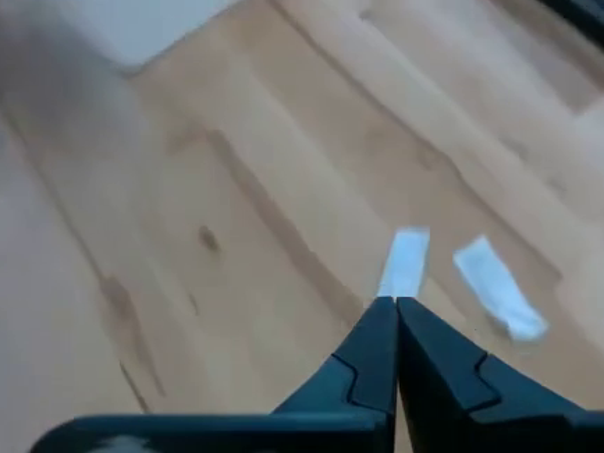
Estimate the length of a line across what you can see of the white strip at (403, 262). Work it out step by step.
Real span ~ 2.3 cm
Edge pixels: (388, 258), (425, 268)
Span in the image = sqrt((425 - 388)**2 + (268 - 258)**2) = 38 px
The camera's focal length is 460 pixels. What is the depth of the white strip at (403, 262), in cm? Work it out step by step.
Depth = focal length * real span / span in the image = 460 * 2.3 / 38 = 27.8 cm
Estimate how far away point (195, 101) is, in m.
0.326
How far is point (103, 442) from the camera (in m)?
0.035
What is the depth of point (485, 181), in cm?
27.5
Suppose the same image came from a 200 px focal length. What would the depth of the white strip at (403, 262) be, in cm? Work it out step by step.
Depth = focal length * real span / span in the image = 200 * 2.3 / 38 = 12.1 cm
